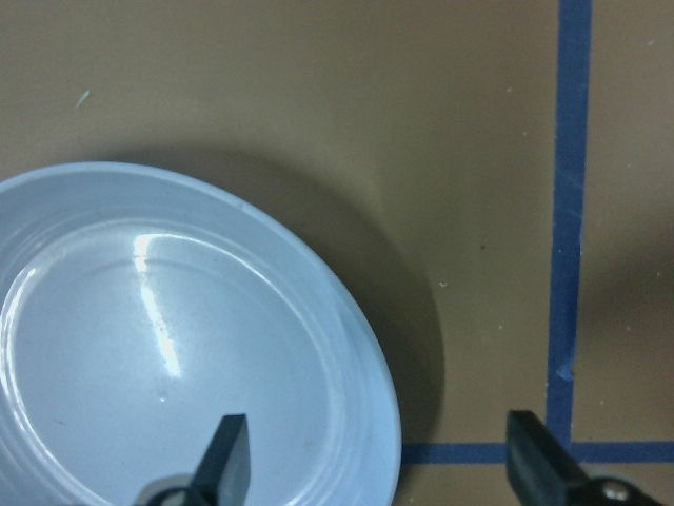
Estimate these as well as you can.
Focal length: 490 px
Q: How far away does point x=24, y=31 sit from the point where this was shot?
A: 17.3 centimeters
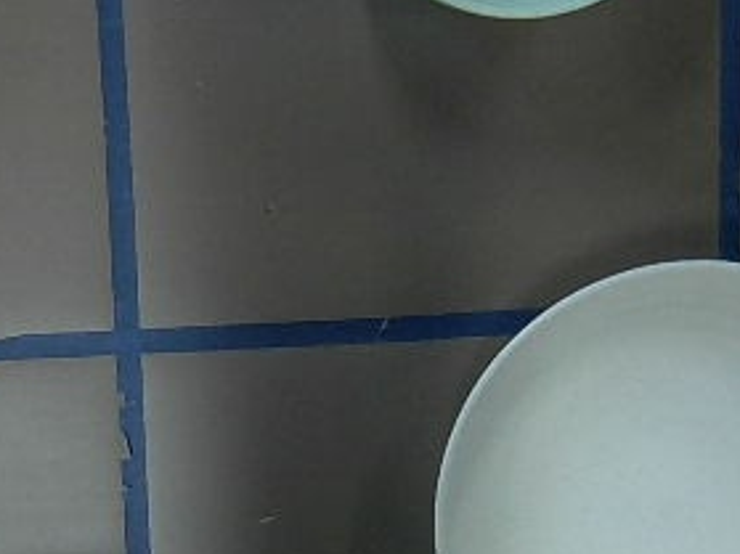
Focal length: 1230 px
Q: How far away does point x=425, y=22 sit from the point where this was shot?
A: 49.7 centimeters
